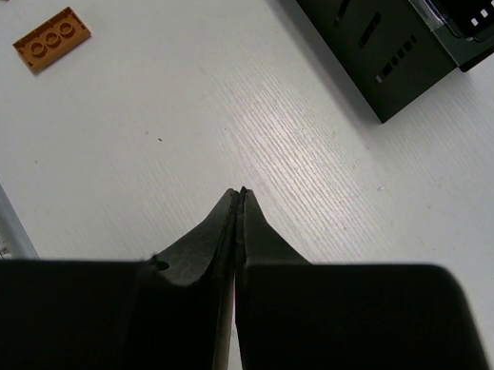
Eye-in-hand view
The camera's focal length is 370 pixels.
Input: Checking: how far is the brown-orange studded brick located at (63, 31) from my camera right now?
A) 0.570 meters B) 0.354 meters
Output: B
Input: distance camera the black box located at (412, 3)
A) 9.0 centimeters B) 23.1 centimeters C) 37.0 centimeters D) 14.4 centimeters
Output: B
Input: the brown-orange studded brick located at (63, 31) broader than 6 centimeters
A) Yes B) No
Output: B
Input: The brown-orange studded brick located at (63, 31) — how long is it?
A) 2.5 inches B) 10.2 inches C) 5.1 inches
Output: A
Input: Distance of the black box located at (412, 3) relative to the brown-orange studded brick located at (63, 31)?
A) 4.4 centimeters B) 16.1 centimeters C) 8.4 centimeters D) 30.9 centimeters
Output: D
